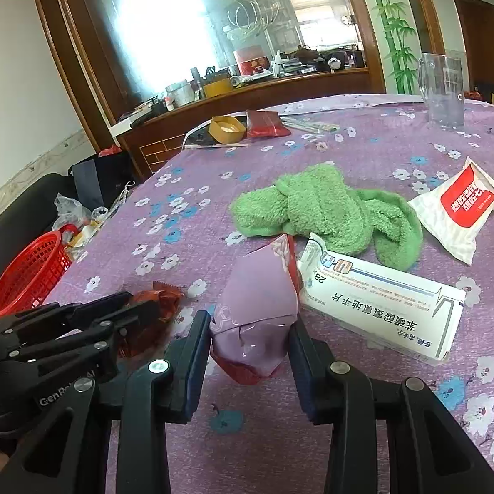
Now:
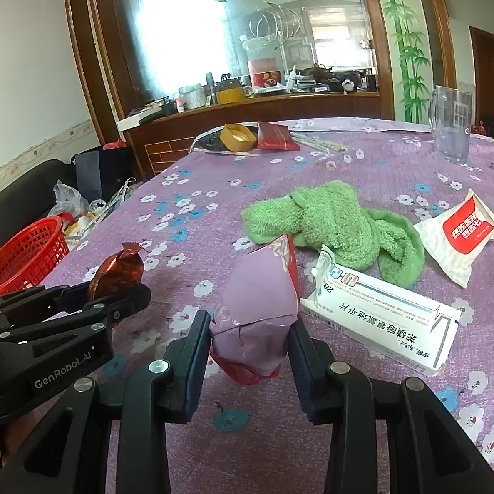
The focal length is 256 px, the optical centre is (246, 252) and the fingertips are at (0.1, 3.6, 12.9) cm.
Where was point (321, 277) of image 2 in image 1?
[310, 267]
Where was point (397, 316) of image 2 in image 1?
[395, 303]
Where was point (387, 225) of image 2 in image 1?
[379, 204]
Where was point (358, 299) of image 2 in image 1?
[352, 287]
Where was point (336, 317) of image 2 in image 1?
[329, 309]
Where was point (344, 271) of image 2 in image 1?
[337, 257]
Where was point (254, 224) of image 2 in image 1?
[241, 217]
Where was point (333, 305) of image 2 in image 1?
[325, 296]
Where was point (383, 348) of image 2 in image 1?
[381, 339]
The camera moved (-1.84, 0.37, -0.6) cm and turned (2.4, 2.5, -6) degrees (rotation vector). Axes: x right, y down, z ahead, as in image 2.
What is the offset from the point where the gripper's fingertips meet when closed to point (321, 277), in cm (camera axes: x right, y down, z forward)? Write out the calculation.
In image 1: (310, 267)
Lens distortion: small
Without the rotation = (310, 267) rotated by (-2.4, -2.5, 6) degrees = (296, 284)
Disparity in x = 296 - 321 = -25 px
Pixels from centre = 296 - 246 = 50 px
Depth = (focal length × move right - pixels from centre × move ahead) / disparity = (256 × (-1.84) - 50 × (-0.6)) / (-25) = (-471.04 - (-30)) / (-25) = -441.04 / (-25) = 17.6 cm
Right of the camera ≈ 5.3 cm
Down from the camera ≈ 1.8 cm
Offset = (right, down, depth) - fingertips = (5.3, 1.8, 17.6) - (0.1, 3.6, 12.9) = (5.2, -1.8, 4.7) cm
Is that point where the fingertips would close? no
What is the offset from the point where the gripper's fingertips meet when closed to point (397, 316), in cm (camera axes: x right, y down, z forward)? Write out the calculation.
In image 1: (395, 303)
Lens distortion: too large to triangulate
Estimated depth ≈ 14.3 cm
Right of the camera ≈ 9.9 cm
Down from the camera ≈ 4.3 cm
Offset = (right, down, depth) - fingertips = (9.9, 4.3, 14.3) - (0.1, 3.6, 12.9) = (9.8, 0.7, 1.4) cm
Is that point where the fingertips would close? no
